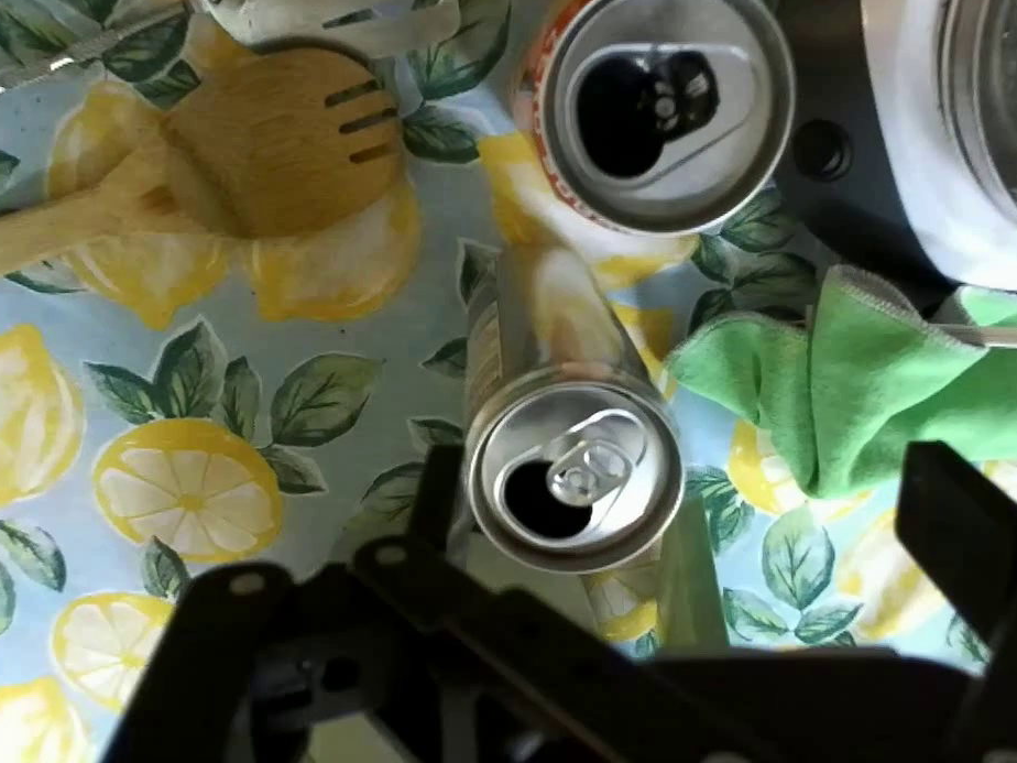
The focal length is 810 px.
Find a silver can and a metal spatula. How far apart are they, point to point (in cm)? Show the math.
Silver can: at (576, 477), depth ≈ 19.6 cm
Metal spatula: at (346, 8), depth ≈ 28.2 cm
Offset in the image plane ≈ 17.1 cm
Depth offset = 28.2 − 19.6 = 8.6 cm
Distance = √(offset in the image plane² + depth offset²) = √(17.1² + 8.6²) = 19.1 cm
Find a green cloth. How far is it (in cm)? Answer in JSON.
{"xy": [873, 388], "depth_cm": 30.0}
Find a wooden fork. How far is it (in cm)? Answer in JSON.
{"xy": [266, 145], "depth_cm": 30.6}
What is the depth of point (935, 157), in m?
0.275
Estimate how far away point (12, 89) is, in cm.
30.0
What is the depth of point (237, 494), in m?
0.369
